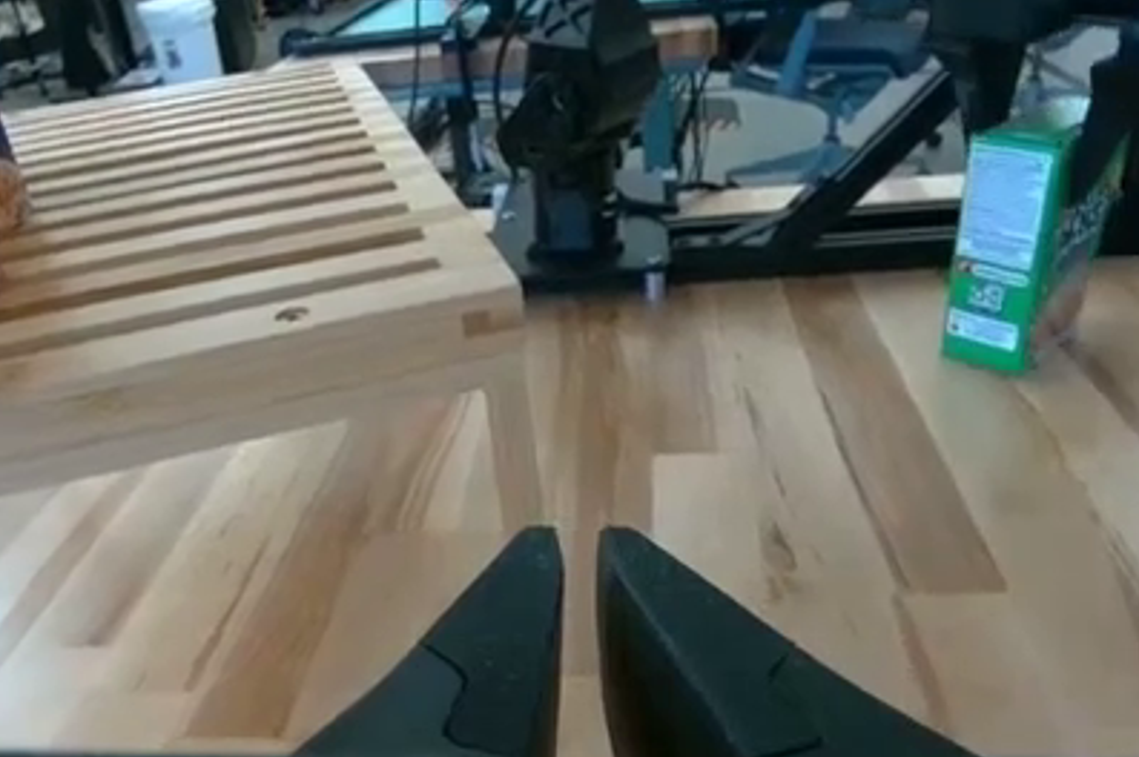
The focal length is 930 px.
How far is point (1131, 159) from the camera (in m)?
0.549
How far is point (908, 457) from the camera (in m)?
0.423
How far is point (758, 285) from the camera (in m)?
0.598
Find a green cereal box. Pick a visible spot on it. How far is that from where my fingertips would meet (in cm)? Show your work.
Where the fingertips would meet: pixel (589, 575), depth ~ 11.0 cm
Green cereal box: pixel (1028, 236), depth ~ 43.3 cm
Forward = object depth - fingertip depth = 43.3 - 11.0 = 32.3 cm
Right of the fingertips ~ 23.6 cm
Down from the fingertips ~ -10.2 cm
Distance = sqrt(forward**2 + right**2 + down**2) = sqrt(32.3**2 + 23.6**2 + (-10.2)**2) = 41.3 cm
